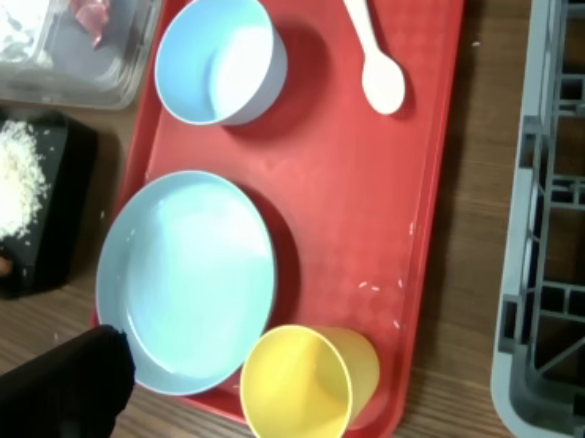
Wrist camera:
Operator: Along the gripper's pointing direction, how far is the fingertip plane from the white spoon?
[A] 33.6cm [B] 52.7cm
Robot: [A]
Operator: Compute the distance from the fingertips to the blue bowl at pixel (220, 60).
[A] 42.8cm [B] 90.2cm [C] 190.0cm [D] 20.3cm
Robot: [A]
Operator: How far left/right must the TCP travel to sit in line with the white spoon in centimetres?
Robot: right by 0.9cm
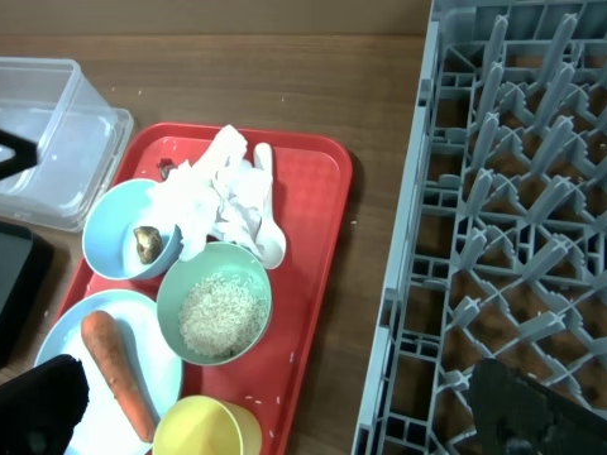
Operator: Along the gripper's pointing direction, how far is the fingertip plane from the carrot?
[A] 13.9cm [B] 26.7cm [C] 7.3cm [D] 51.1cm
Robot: [B]
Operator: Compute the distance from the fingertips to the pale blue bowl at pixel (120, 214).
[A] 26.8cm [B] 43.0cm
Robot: [B]
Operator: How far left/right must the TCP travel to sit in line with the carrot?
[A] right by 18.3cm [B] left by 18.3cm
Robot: [B]
